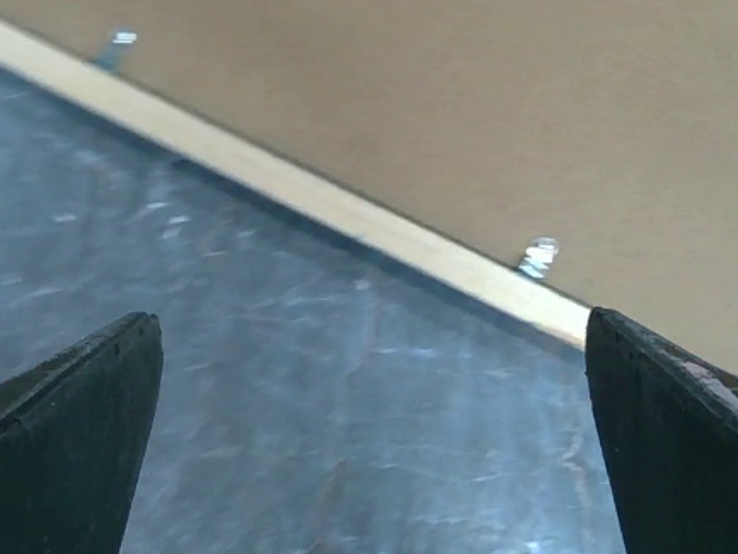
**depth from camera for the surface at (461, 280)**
270mm

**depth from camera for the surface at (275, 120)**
276mm

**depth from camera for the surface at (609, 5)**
282mm

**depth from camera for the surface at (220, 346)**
283mm

